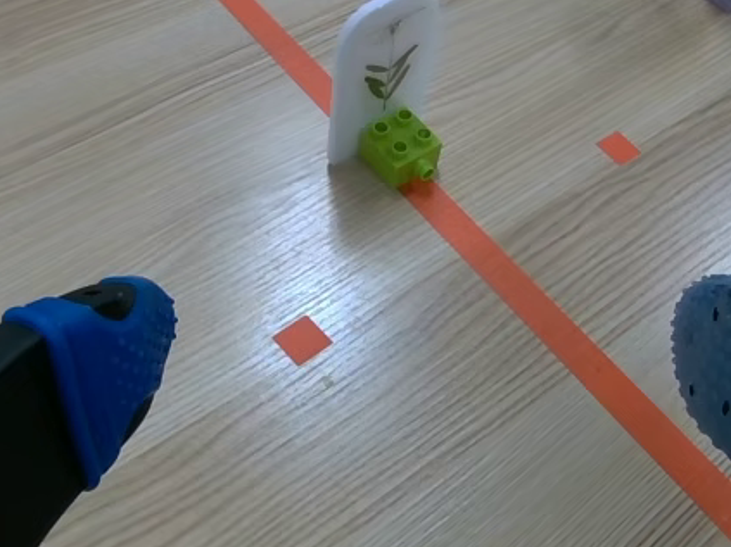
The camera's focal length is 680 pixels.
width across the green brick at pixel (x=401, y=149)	4.1 cm
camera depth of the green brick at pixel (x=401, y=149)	35.5 cm
